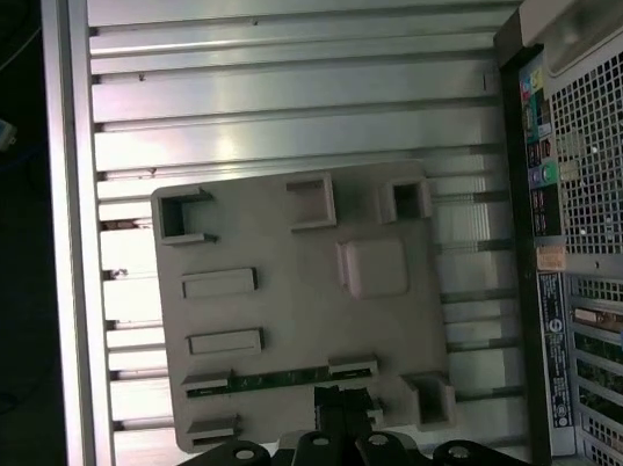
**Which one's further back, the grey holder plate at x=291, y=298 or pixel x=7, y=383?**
pixel x=7, y=383

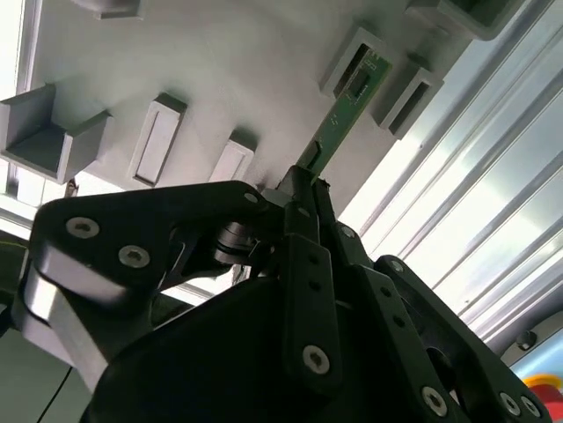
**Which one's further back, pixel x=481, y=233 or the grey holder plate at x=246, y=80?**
pixel x=481, y=233

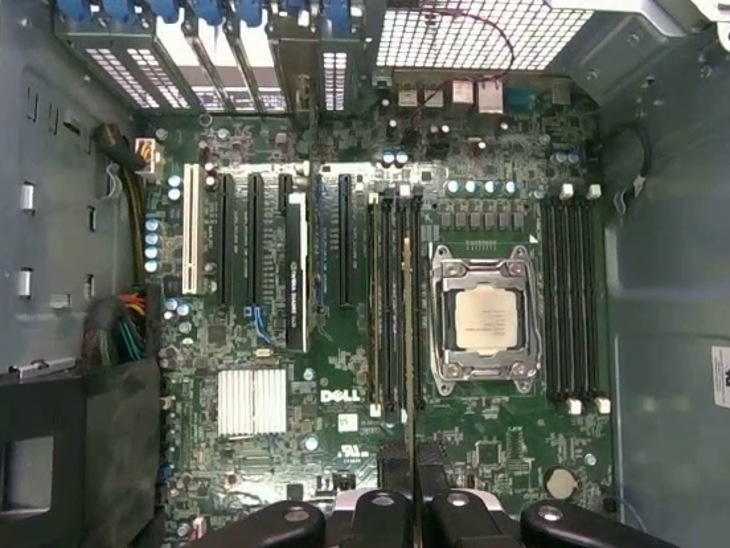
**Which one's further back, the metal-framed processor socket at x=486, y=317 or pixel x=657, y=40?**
metal-framed processor socket at x=486, y=317

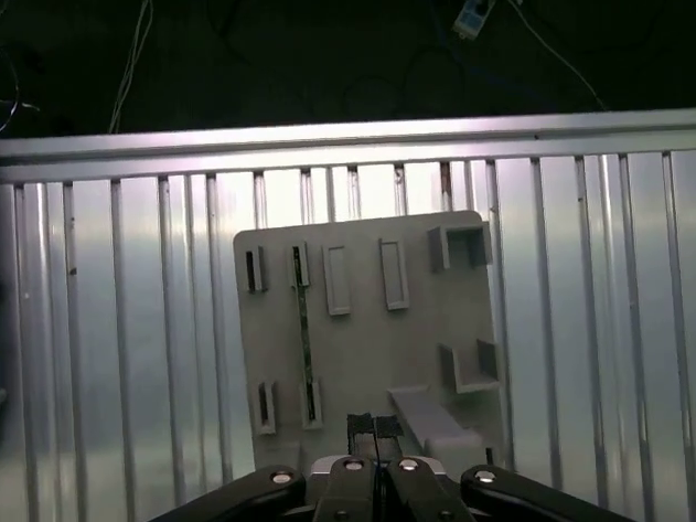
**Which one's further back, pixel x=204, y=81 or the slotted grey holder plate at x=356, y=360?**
pixel x=204, y=81

